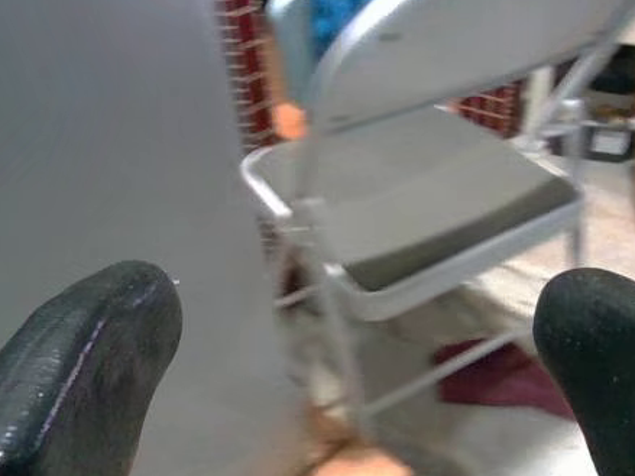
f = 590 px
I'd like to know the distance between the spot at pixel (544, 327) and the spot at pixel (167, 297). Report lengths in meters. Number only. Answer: 0.064
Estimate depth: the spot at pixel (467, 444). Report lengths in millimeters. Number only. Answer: 896
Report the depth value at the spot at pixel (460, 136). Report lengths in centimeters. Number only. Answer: 89.7
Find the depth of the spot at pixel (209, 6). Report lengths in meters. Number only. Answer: 0.378
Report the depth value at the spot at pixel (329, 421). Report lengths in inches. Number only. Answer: 29.8
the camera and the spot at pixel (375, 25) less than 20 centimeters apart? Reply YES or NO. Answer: NO
